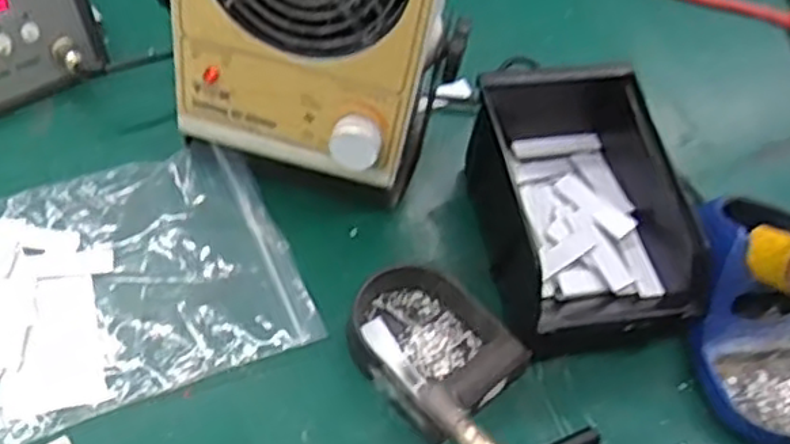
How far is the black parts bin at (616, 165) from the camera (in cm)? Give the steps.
Opposite edges: (536, 68), (620, 346)
Actual size ≈ 18.2 cm
Apparent size = √((620 − 536)² + (346 − 68)²) = 290 px
Focal length ≈ 800 px
Distance = focal length × actual size ÷ apparent size = 800 × 18.2 ÷ 290 = 50.2 cm
